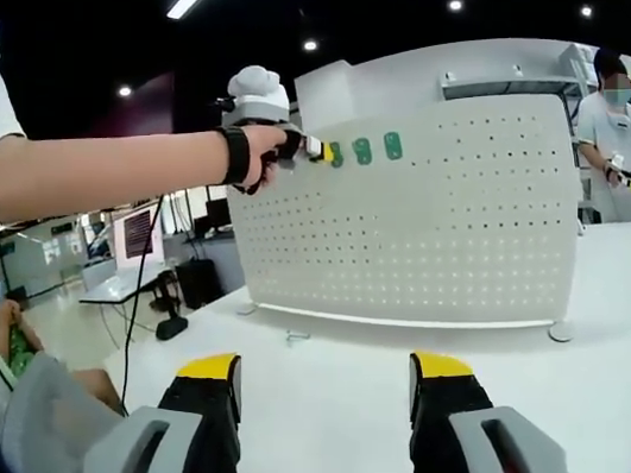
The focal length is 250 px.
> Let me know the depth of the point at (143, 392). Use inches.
about 11.8 in
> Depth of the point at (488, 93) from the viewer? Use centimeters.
about 170.6 cm
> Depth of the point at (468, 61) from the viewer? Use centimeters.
about 185.2 cm
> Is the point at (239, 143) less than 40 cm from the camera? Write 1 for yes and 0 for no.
1
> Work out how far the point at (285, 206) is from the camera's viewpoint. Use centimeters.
about 50.6 cm
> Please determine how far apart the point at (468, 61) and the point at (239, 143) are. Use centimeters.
about 300.5 cm
